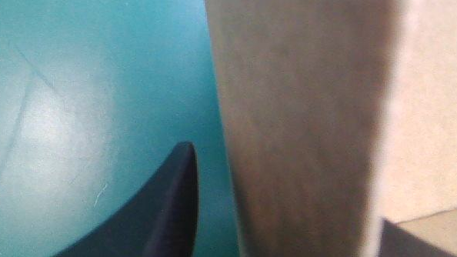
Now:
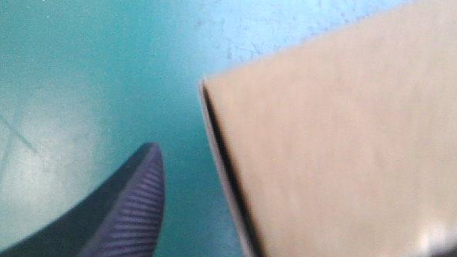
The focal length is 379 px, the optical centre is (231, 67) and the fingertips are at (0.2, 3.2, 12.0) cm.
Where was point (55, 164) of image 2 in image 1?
[75, 105]
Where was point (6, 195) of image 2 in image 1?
[28, 132]
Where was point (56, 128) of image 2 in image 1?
[75, 70]
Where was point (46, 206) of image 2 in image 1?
[66, 145]
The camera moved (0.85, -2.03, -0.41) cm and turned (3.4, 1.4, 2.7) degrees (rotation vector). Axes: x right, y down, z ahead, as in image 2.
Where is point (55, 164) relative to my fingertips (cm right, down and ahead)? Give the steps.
Match in image 1: (75, 105)
Lens distortion: small
Corrected for the turn = (75, 105) rotated by (-3.4, -1.4, -2.7) degrees = (65, 136)
Parallax in y = 136 − 164 = -28 px
Pixels from centre = 136 − 67 = 69 px
Depth = (focal length × move down − pixels from centre × move ahead) ÷ parallax = (379 × (-2.03) − 69 × (-0.41)) ÷ (-28) = (-769.37 − (-28.29)) ÷ (-28) = -741.08 ÷ (-28) = 26.5 cm
Right of the camera = (x − centre x) × depth ÷ focal length = (55 − 231) × 26.5 ÷ 379 = -12.3 cm
Down from the camera = (y − centre y) × depth ÷ focal length = (164 − 67) × 26.5 ÷ 379 = 6.8 cm
Offset = (right, down, depth) − fingertips = (-12.3, 6.8, 26.5) − (0.2, 3.2, 12.0) = (-12.5, 3.6, 14.5) cm
Between the fingers? no
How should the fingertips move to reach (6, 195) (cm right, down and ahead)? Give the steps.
Match in image 1: (28, 132)
Lens distortion: small
Corrected for the turn = (28, 132) rotated by (-3.4, -1.4, -2.7) degrees = (17, 166)
Parallax in y = 166 − 195 = -29 px
Pixels from centre = 166 − 67 = 99 px
Depth = (focal length × move down − pixels from centre × move ahead) ÷ parallax = (379 × (-2.03) − 99 × (-0.41)) ÷ (-29) = (-769.37 − (-40.59)) ÷ (-29) = -728.78 ÷ (-29) = 25.1 cm
Right of the camera ≈ -14.7 cm
Down from the camera ≈ 8.4 cm
Offset = (right, down, depth) − fingertips = (-14.7, 8.4, 25.1) − (0.2, 3.2, 12.0) = (-14.9, 5.2, 13.1) cm
Between the fingers? no
